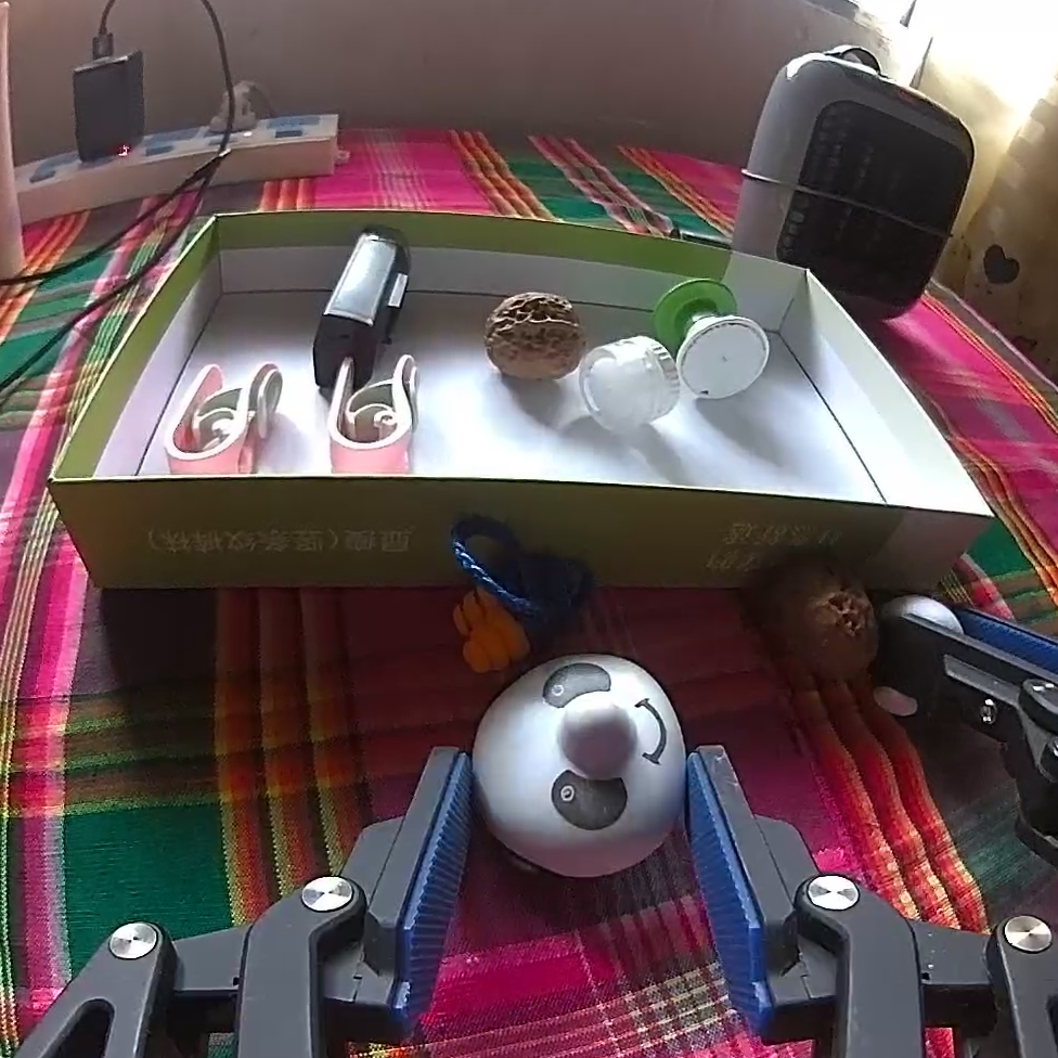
Input: Which has fewer pixel columns between it and the image's right edge: the white ball-shaped panda toy near (579,751) or the pink-and-white clip near (218,434)?
Output: the white ball-shaped panda toy
Input: The pink-and-white clip near (218,434) would fall on which page of a book spread, right or left, if the image is printed mirrored?
Output: right
Input: Treated as a south-up map, would the pink-and-white clip near (218,434) lie to the north of the white ball-shaped panda toy near (579,751)?
Output: no
